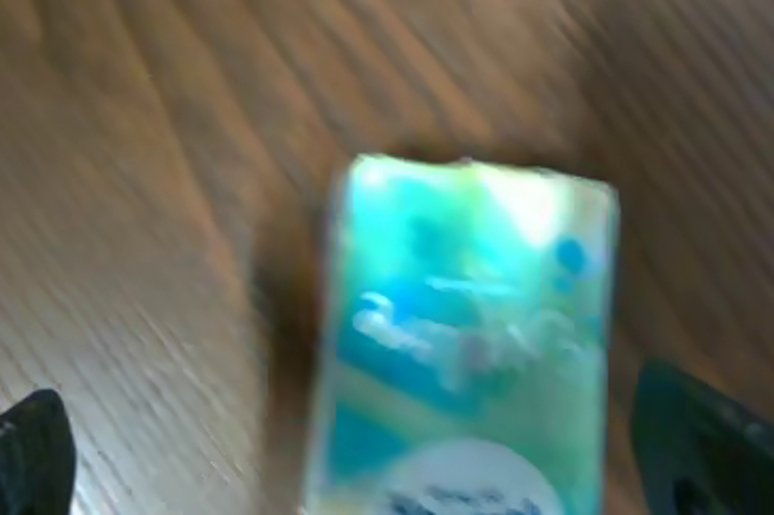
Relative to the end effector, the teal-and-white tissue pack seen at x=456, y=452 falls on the right.
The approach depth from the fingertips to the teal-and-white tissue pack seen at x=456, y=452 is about 2 cm.
